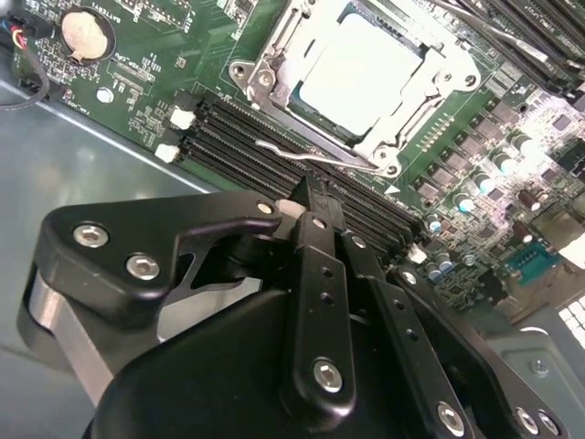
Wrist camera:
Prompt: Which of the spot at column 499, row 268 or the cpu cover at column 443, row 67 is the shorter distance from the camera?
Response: In the comparison between the spot at column 499, row 268 and the cpu cover at column 443, row 67, the closer to the camera is the cpu cover at column 443, row 67.

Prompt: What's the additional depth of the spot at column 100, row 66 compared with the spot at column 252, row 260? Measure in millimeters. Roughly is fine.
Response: The spot at column 100, row 66 is more remote from the camera than the spot at column 252, row 260 by 65 millimeters.

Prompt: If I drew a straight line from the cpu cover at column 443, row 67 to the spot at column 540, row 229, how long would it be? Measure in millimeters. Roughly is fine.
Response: Measured point to point, the cpu cover at column 443, row 67 and the spot at column 540, row 229 are 111 millimeters apart.

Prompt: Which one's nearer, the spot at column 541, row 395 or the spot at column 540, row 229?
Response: Between the spot at column 541, row 395 and the spot at column 540, row 229, the one that comes first in depth is the spot at column 541, row 395.

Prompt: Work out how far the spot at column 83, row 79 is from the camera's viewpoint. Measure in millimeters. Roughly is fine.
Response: The spot at column 83, row 79 appears at a camera distance of 177 millimeters.

